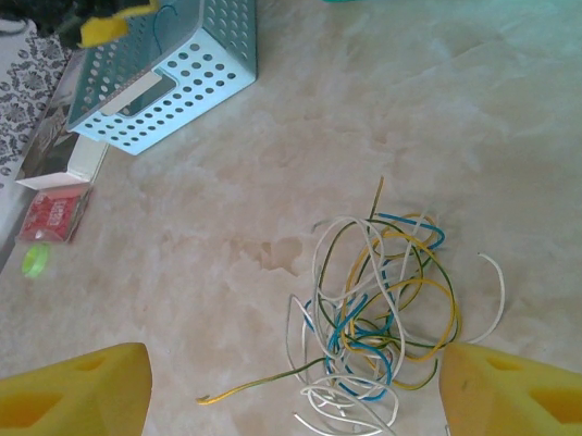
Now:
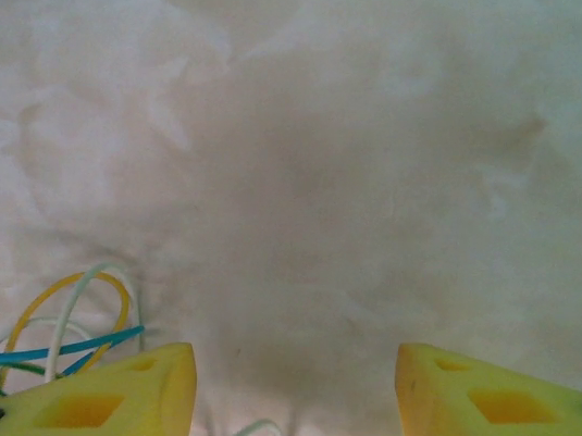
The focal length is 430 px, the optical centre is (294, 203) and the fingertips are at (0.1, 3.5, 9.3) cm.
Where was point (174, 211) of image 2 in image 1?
[465, 197]
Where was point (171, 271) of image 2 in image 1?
[457, 223]
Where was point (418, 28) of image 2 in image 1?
out of view
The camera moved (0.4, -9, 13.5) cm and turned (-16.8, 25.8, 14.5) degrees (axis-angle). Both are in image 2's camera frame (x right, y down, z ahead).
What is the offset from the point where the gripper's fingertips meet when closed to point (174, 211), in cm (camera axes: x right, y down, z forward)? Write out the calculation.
Match in image 1: (465, 197)
Lens distortion: small
Without the rotation = (465, 197) rotated by (16.8, -25.8, -14.5) degrees = (244, 52)
Shift in y = 52 - 211 = -159 px
Pixels from centre = 52 - 203 = -151 px
Depth = (focal length · move down - pixels from centre · move ahead) / shift = (430 · (-9) - (-151) · 13.5) / (-159) = (-3870 - (-2038.5)) / (-159) = -1831.5 / (-159) = 11.5 cm
Right of the camera = (x - centre x) · depth / focal length = (174 - 294) · 11.5 / 430 = -3.2 cm
Down from the camera = (y - centre y) · depth / focal length = (211 - 203) · 11.5 / 430 = 0.2 cm
Offset = (right, down, depth) - fingertips = (-3.2, 0.2, 11.5) - (0.1, 3.5, 9.3) = (-3.3, -3.3, 2.2) cm
Between the fingers? no
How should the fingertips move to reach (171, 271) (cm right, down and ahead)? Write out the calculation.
Match in image 1: (457, 223)
Lens distortion: small
Without the rotation = (457, 223) rotated by (16.8, -25.8, -14.5) degrees = (243, 80)
Shift in y = 80 - 271 = -191 px
Pixels from centre = 80 - 203 = -123 px
Depth = (focal length · move down - pixels from centre · move ahead) / shift = (430 · (-9) - (-123) · 13.5) / (-191) = (-3870 - (-1660.5)) / (-191) = -2209.5 / (-191) = 11.6 cm
Right of the camera = (x - centre x) · depth / focal length = (171 - 294) · 11.6 / 430 = -3.3 cm
Down from the camera = (y - centre y) · depth / focal length = (271 - 203) · 11.6 / 430 = 1.8 cm
Offset = (right, down, depth) - fingertips = (-3.3, 1.8, 11.6) - (0.1, 3.5, 9.3) = (-3.4, -1.7, 2.3) cm
Between the fingers? no
